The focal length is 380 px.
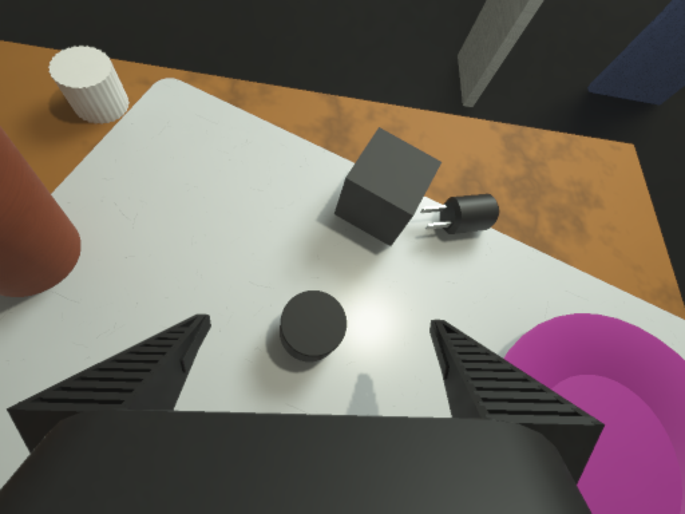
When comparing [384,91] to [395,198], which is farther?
[384,91]

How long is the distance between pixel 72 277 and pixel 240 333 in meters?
0.103

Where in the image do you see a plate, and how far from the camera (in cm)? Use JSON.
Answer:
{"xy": [622, 398], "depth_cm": 24.7}

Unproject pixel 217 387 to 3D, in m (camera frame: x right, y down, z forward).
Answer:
(-0.071, 0.074, 0.212)

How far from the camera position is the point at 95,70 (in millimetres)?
238

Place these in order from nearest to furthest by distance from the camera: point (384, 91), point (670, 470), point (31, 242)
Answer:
point (31, 242), point (670, 470), point (384, 91)

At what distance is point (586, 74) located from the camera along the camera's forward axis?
187.3 centimetres

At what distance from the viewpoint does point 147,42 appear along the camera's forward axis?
1477 mm

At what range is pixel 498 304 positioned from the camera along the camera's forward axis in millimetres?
261

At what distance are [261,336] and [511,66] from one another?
2033 mm

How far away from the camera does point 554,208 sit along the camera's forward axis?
0.303 m

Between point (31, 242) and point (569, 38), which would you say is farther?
point (569, 38)

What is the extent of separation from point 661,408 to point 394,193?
227 millimetres

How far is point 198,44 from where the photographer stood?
1.516 meters

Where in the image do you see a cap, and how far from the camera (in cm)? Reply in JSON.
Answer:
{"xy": [90, 83], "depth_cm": 23.4}

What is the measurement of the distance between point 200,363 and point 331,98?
0.222m

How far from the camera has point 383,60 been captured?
166.2cm

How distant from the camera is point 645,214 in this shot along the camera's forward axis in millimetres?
317

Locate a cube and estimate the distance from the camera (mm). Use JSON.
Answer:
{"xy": [385, 186], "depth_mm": 225}

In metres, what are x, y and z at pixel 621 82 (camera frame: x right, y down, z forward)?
(1.308, -0.819, 1.760)

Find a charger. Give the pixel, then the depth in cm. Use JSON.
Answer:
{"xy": [466, 213], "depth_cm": 25.2}

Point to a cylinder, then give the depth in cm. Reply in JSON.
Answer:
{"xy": [312, 325], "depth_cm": 20.7}
